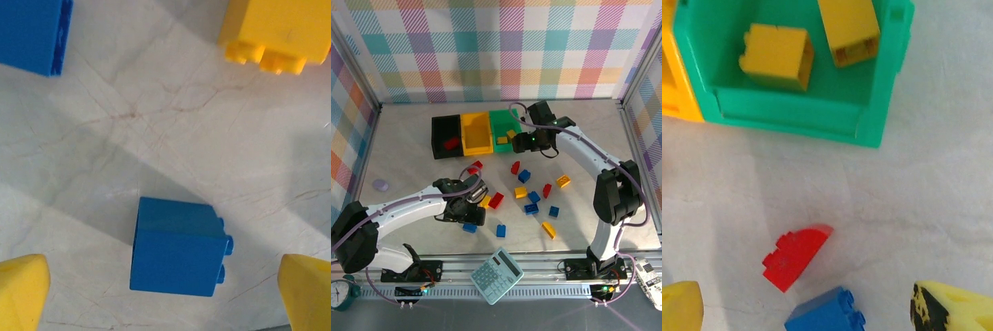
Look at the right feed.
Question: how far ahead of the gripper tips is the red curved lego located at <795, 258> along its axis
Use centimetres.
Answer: 8.9 centimetres.

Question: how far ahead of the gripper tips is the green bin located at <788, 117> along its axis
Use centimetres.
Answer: 12.7 centimetres.

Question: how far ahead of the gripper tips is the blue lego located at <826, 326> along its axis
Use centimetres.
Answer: 6.6 centimetres.

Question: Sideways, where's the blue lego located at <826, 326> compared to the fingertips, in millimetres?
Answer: Right by 14 millimetres.

